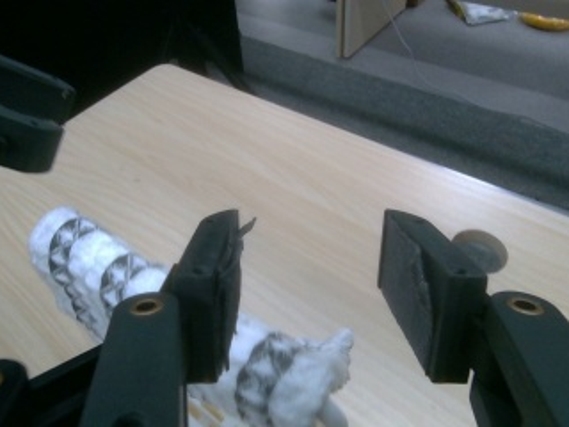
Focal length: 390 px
Distance of the cloth @ <89, 258> from camera < 0.08 meters? Answer: No.
Distance of pixel <386, 196> from the lens in m? Digits only. Answer: 0.42
Which of pixel <395, 25> and pixel <568, 143> is at the front, depth-wise? Answer: pixel <568, 143>
How far back from the lens is pixel <86, 52> in m? Digits only. Answer: 1.22
Next, the distance between pixel <568, 143> and the cloth @ <89, 258>. I need it in m. Digits only. Answer: 1.58
Give the depth of pixel <560, 41> relative to the camera. I need it in m. Digits only. Answer: 1.69
Depth of pixel <500, 337> from the viewer in m? Digits only. Answer: 0.06
